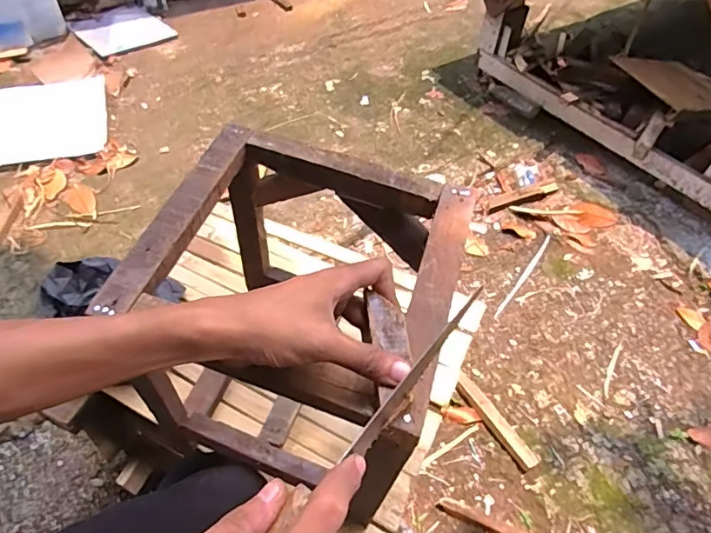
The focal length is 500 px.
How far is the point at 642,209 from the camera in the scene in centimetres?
145.6

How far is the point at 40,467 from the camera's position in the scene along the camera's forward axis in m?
0.89

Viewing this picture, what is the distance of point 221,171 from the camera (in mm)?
440

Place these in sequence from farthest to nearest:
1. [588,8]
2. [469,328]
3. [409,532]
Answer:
[588,8] → [409,532] → [469,328]

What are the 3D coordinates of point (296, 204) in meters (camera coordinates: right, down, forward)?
(-0.166, -0.170, 1.365)

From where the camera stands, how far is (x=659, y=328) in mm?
1242

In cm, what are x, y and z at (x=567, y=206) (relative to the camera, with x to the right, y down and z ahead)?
(59.3, -16.8, 146.1)

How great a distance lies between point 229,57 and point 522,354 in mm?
1438

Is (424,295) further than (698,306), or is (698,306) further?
(698,306)

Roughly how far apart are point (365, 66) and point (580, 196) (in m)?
0.89

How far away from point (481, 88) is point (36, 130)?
59.84 inches

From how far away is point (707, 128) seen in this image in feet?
5.59

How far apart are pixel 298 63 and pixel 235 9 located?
492 mm

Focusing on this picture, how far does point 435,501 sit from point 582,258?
0.77m

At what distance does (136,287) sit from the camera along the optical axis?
0.36 meters

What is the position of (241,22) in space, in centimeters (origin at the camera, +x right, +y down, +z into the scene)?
(-46.2, -98.4, 198.2)

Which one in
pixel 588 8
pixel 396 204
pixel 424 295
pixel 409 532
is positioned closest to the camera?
pixel 424 295

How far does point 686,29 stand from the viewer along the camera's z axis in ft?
7.16

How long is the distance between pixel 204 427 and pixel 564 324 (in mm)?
963

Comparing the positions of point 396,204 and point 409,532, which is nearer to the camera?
point 396,204

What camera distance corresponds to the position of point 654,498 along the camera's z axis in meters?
0.97

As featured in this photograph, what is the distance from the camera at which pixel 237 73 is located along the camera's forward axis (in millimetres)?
1757

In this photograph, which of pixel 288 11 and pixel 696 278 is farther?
pixel 288 11
